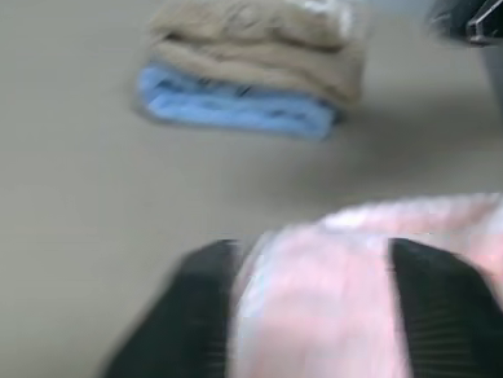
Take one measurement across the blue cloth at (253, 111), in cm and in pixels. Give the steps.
Real size ≈ 15.0 cm
Endpoints: (139, 87), (331, 128)
Size in the image = sqrt((331 - 139)^2 + (128 - 87)^2) = 196 px
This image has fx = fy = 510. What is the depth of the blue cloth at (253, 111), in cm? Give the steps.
Distance = focal length * real size / size in the image = 510 * 15.0 / 196 = 39.0 cm
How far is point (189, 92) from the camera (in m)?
0.39
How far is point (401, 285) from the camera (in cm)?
9.5
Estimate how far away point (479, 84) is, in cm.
46.5
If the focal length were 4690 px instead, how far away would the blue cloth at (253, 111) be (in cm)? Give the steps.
Distance = focal length * real size / size in the image = 4690 * 15.0 / 196 = 358.9 cm
